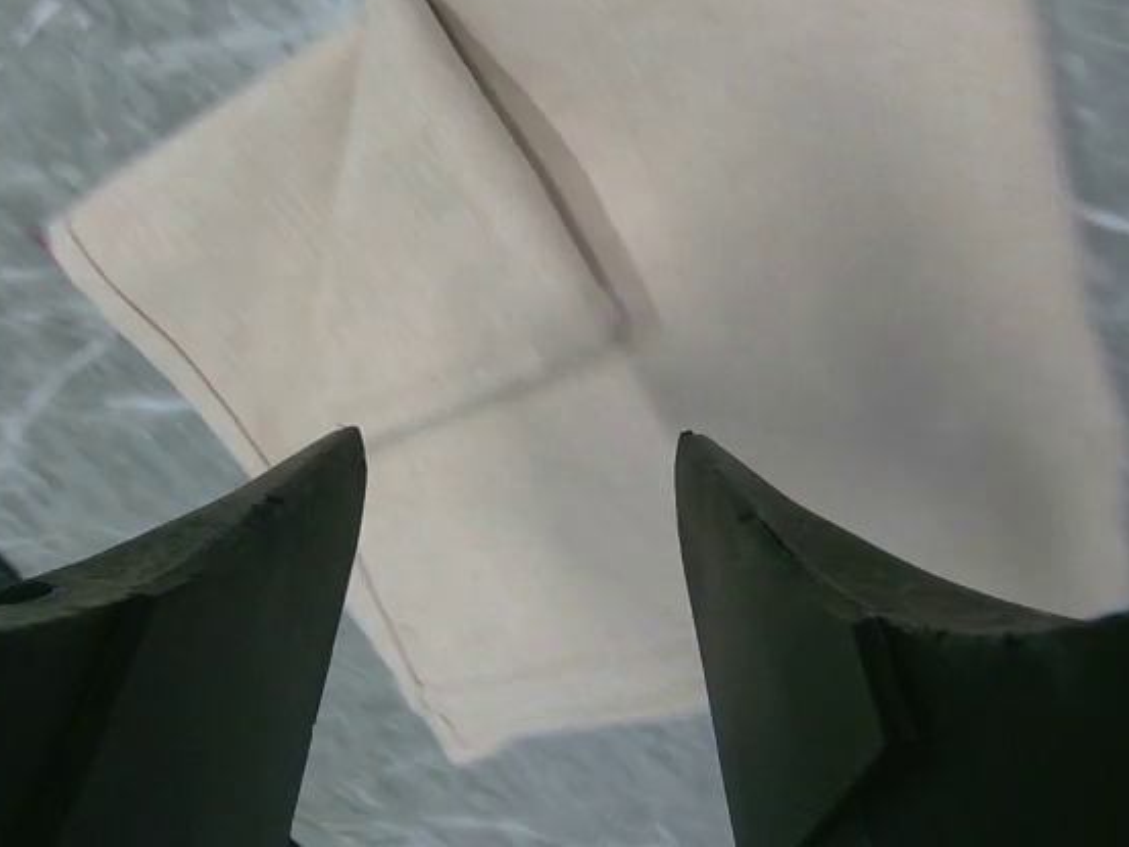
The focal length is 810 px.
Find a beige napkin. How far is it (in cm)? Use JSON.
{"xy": [662, 152], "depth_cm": 20.2}
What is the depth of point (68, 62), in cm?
22.1
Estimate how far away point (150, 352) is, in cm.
26.0
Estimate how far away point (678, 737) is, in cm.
29.8
